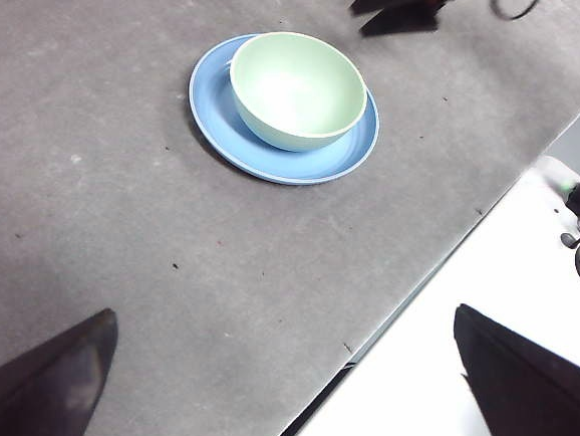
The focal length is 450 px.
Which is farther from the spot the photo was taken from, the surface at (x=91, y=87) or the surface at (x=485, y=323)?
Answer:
the surface at (x=91, y=87)
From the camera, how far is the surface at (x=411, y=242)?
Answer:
18 inches
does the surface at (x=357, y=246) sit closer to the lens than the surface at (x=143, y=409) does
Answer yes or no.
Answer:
no
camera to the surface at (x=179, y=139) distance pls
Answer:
17 inches
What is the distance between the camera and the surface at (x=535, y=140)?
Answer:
22 inches
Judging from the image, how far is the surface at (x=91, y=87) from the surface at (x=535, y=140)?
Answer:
20 inches
